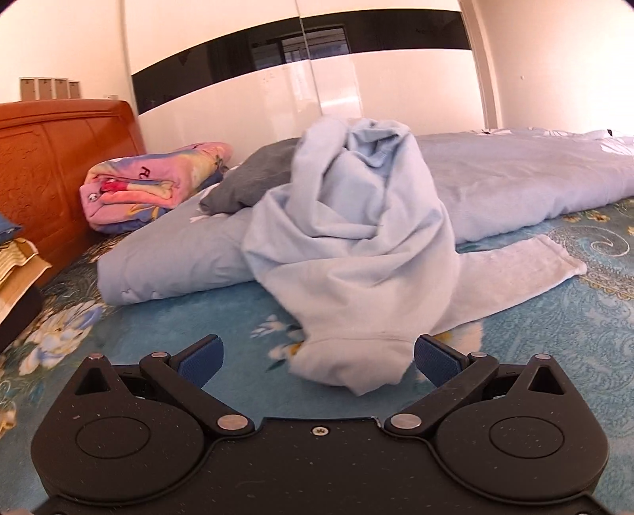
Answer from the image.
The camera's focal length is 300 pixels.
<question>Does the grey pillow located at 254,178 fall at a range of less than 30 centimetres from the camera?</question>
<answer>no</answer>
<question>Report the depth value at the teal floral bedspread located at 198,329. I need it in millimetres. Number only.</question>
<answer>270</answer>
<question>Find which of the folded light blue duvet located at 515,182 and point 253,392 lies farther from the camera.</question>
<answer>folded light blue duvet located at 515,182</answer>
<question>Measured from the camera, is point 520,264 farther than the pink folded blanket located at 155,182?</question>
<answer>no</answer>
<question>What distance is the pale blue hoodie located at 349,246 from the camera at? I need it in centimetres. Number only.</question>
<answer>23</answer>
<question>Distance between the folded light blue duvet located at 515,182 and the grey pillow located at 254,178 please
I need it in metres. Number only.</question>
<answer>0.34</answer>
